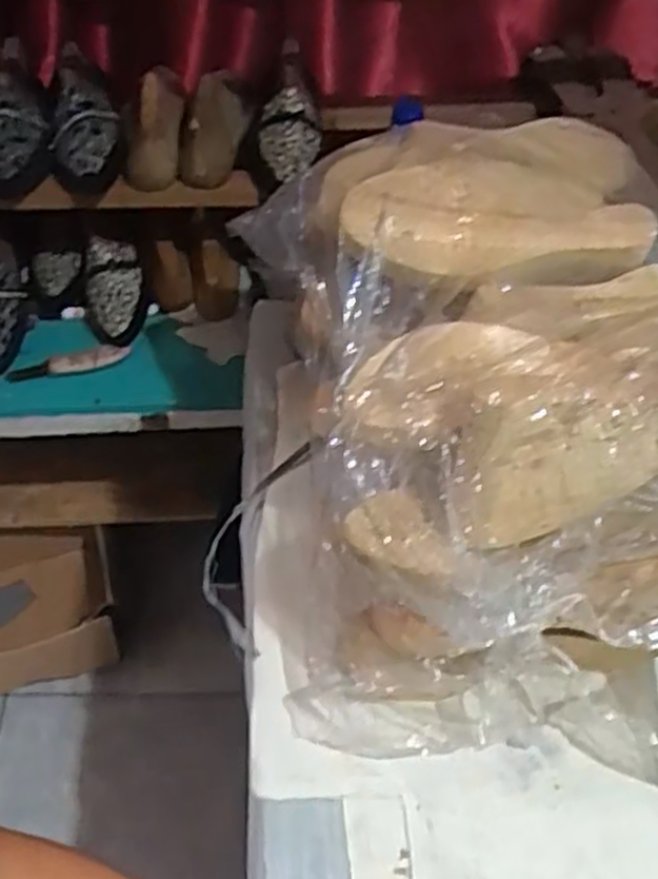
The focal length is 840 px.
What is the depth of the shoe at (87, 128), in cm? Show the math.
Edges: (76, 44), (76, 194)
True size parallel to the image plane ≈ 16.8 cm
Size in the image = 194 − 44 = 150 px
Distance from the camera = focal length × true size / size in the image = 840 × 16.8 / 150 = 94.1 cm
